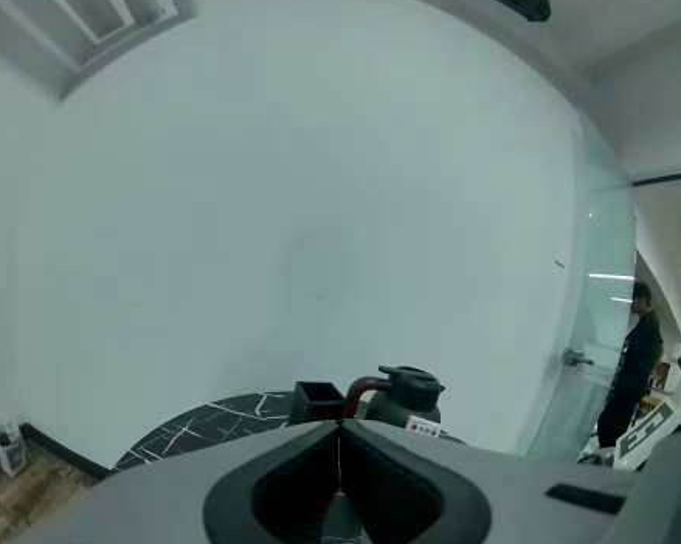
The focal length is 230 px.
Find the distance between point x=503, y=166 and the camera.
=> 0.81 metres
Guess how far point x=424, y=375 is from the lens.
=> 0.37 metres
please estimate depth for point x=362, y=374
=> 0.70 metres
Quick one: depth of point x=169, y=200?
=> 0.61 metres
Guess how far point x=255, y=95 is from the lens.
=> 0.66 metres
